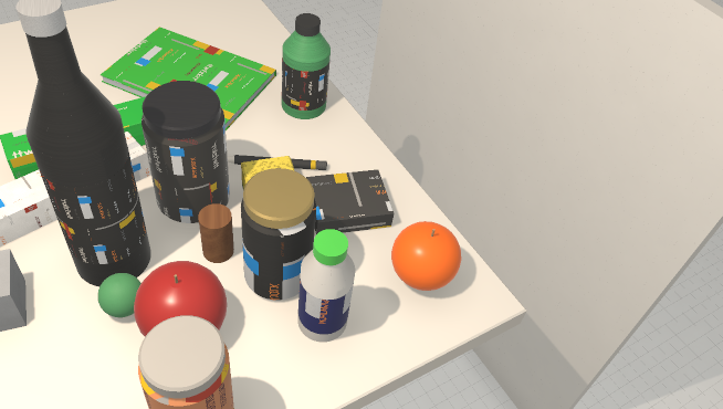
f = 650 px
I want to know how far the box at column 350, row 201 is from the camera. Approx. 73 centimetres.
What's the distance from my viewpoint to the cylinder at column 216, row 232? Approx. 65 centimetres.
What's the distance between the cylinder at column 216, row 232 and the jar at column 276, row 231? Approx. 10 centimetres.
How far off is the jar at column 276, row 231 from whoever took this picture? Approx. 58 centimetres.
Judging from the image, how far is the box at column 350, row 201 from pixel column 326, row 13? Approx. 171 centimetres.
